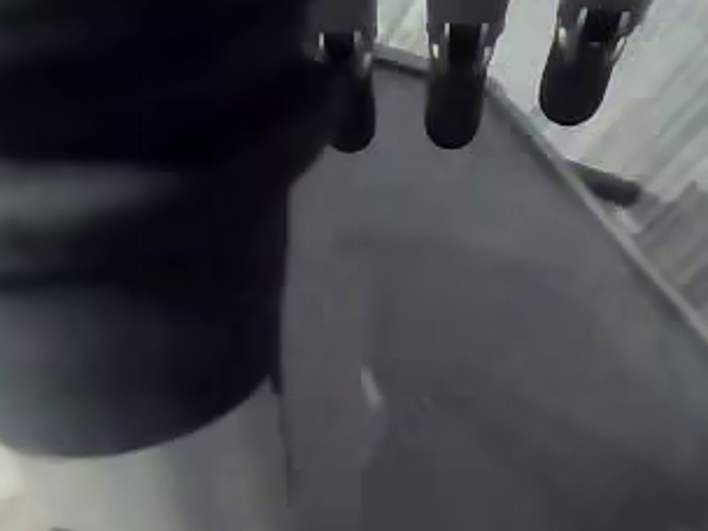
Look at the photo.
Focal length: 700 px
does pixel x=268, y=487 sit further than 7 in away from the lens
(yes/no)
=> no
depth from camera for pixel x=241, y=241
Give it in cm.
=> Maybe 6.8 cm.
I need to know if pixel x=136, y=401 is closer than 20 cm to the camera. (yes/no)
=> yes
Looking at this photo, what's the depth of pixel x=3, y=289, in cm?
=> It's roughly 6.0 cm from the lens.
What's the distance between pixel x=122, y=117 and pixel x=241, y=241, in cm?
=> I'd say 1.7 cm.
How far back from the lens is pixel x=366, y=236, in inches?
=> It's about 11.9 in away.
